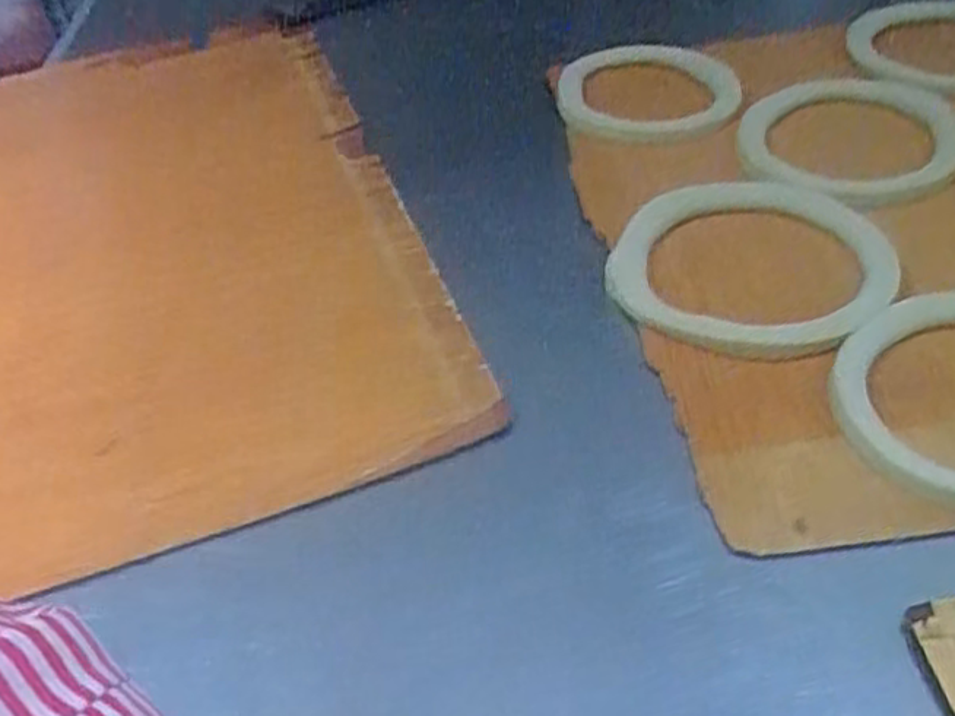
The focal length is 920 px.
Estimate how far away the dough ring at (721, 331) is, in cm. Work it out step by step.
Opposite edges: (618, 236), (896, 296)
Real span ~ 19.5 cm
Span in pixels = sqrt((896 - 618)**2 + (296 - 236)**2) = 284 px
Depth = focal length * real span / span in pixels = 920 * 19.5 / 284 = 63.2 cm
